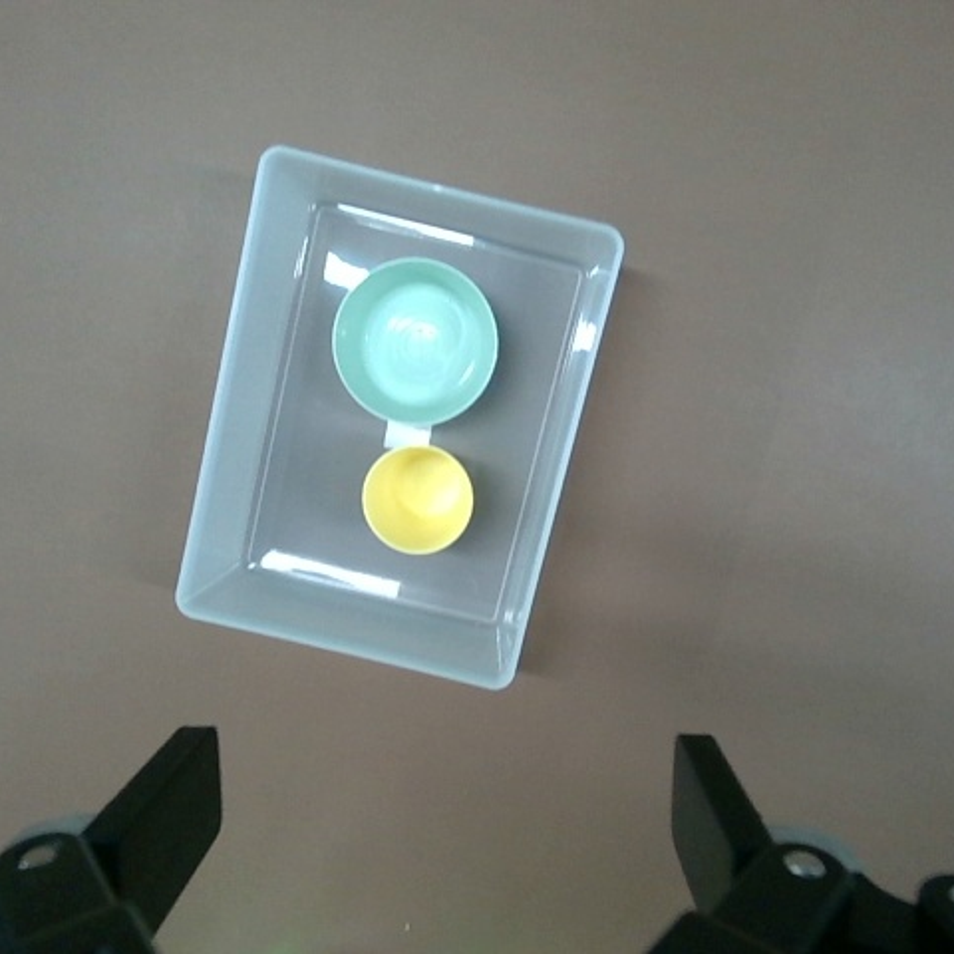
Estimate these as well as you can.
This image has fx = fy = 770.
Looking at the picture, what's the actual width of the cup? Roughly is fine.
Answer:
About 8 centimeters
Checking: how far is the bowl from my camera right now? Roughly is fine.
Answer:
About 61 centimeters
